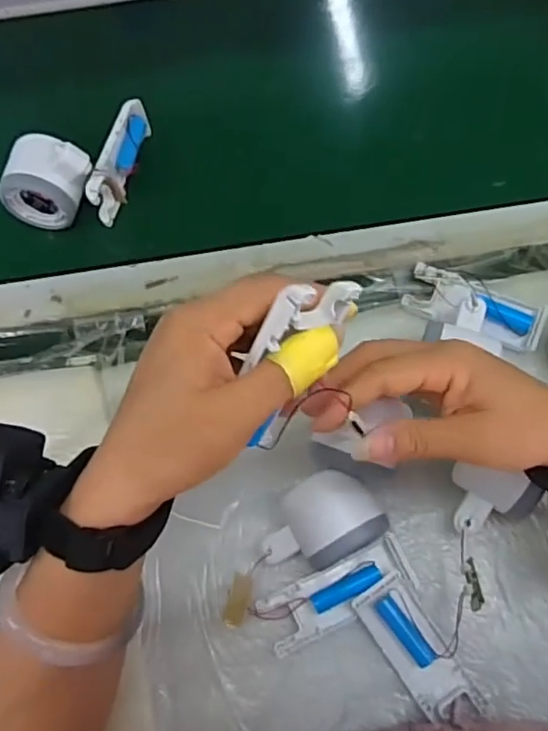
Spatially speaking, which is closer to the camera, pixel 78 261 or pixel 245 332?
pixel 245 332

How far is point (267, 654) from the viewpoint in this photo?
1.266 ft

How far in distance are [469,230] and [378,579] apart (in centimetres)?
29.6

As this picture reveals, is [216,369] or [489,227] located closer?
[216,369]

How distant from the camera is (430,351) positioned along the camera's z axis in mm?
305

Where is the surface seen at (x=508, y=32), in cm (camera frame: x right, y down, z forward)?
(26.4, -37.3, 67.6)

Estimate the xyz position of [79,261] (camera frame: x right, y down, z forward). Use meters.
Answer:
(-0.182, -0.097, 0.571)

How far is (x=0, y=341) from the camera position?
482 millimetres

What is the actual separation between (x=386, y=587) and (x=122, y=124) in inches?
16.73

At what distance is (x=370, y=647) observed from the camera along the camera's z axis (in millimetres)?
379

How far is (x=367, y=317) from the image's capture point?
1.480 ft

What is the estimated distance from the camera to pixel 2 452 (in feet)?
0.833

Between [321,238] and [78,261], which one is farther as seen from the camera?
[78,261]

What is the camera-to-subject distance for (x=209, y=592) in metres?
0.405

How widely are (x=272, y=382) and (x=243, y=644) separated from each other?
0.755 feet

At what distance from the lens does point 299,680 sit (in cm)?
38.1

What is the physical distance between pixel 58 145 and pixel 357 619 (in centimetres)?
40.9

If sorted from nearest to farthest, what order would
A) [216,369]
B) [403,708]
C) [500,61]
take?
1. [216,369]
2. [403,708]
3. [500,61]

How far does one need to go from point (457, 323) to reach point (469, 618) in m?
0.206

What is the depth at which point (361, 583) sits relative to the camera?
386mm

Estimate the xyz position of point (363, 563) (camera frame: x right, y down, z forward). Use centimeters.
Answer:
(6.2, 13.8, 40.0)

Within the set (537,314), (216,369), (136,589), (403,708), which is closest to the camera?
(216,369)

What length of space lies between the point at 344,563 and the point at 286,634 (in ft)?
0.203
